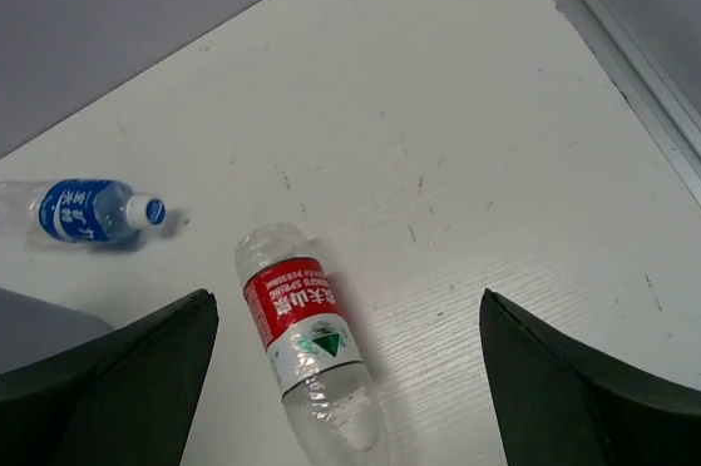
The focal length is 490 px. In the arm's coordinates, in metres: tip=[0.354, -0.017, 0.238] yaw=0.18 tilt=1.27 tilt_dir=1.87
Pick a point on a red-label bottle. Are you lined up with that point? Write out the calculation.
Red-label bottle: at (307, 361)
Going straight down, the gripper lands at: (471, 377)
Error right in the picture: about -0.100 m
Error up in the picture: about 0.008 m
Picture right, in the arm's axes = (cos(yaw), sin(yaw)) = (cos(0.18), sin(0.18)) = (0.984, 0.179)
Picture up, in the arm's axes = (-sin(yaw), cos(yaw)) = (-0.179, 0.984)
Move = error right * picture right + error up * picture up = -0.100 * (0.984, 0.179) + 0.008 * (-0.179, 0.984) = (-0.100, -0.010) m
New position = tip + move = (0.354, -0.017) + (-0.100, -0.010) = (0.254, -0.027) m
Length of the move = sqrt((-0.100)^2 + (-0.010)^2) = 0.100 m
Lined up (within 0.02 m)? 0.100 >= 0.02, so no
